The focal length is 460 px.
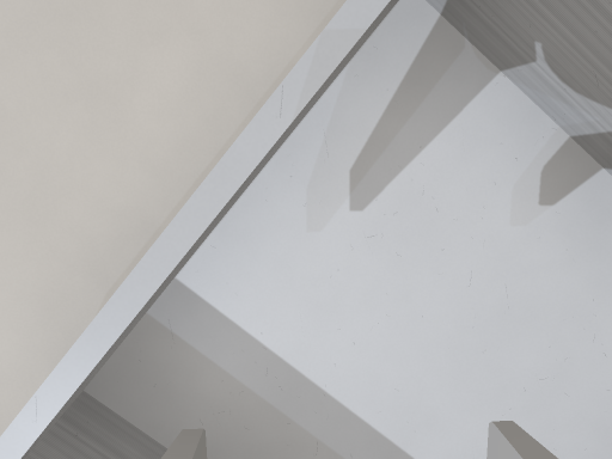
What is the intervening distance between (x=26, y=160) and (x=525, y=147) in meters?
0.175

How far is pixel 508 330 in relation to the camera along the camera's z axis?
0.174 meters

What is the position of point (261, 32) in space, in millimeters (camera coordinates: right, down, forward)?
(-15, -67, 156)

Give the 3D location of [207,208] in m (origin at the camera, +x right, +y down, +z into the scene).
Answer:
(-0.021, -0.004, 0.098)

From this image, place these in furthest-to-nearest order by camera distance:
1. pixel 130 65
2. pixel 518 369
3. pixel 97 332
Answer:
pixel 518 369 > pixel 130 65 > pixel 97 332

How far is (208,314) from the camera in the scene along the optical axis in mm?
169

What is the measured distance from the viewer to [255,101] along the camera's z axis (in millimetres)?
160

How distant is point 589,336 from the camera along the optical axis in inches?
6.90

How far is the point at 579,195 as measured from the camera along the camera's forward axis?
166 mm

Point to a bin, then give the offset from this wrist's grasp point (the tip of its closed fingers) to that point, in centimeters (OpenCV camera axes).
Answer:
(375, 257), offset (1.6, -3.8, 6.7)

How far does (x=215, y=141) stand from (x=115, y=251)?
54 millimetres

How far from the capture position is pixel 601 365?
0.177 meters

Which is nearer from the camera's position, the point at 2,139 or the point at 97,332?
the point at 97,332

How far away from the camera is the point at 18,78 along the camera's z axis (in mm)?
156

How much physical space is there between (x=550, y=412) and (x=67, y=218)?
19.7cm

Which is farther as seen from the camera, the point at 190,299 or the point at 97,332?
the point at 190,299

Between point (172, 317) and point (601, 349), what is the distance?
163 millimetres

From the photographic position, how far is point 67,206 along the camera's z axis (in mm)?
164
